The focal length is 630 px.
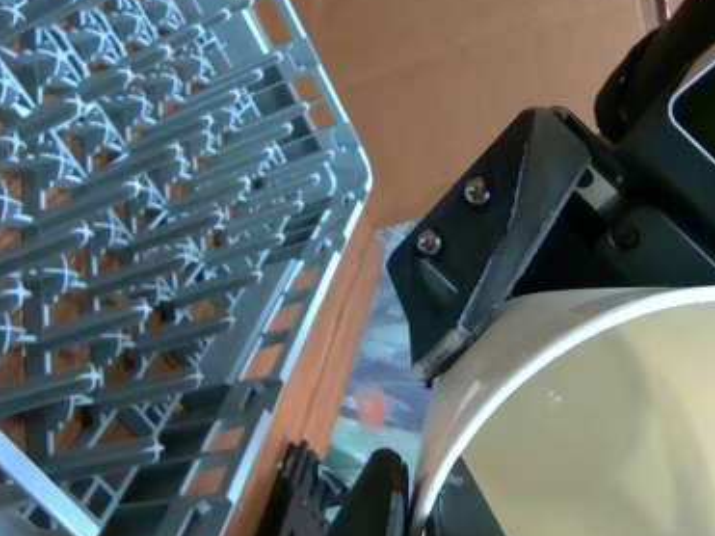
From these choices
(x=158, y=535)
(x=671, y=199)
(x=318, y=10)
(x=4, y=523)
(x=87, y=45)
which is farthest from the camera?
(x=318, y=10)

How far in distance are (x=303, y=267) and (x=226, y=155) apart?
133 millimetres

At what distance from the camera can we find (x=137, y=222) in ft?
1.601

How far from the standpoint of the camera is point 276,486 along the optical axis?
1.826 ft

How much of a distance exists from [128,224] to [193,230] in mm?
51

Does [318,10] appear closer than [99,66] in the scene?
No

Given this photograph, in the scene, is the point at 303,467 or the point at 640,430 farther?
the point at 303,467

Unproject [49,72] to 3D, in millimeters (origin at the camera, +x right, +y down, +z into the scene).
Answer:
(-205, -131, 436)

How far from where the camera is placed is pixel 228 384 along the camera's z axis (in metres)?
0.437

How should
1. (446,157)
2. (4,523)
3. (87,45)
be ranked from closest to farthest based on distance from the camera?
(4,523), (87,45), (446,157)

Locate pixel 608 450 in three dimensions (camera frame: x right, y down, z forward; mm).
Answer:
(57, 41, 137)

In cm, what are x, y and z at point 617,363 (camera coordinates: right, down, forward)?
(5.6, 2.1, 13.0)

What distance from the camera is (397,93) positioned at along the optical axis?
0.775 m

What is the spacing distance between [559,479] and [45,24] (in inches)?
17.33

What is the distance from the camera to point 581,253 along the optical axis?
178mm

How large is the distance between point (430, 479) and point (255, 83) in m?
0.598

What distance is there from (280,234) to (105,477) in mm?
239

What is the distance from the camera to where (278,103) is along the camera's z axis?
646mm

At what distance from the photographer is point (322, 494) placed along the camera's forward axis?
0.597m

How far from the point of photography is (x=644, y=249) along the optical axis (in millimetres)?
166

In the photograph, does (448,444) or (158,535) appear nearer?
(448,444)

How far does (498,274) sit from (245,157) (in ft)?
1.580

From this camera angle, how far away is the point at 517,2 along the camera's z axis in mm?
693
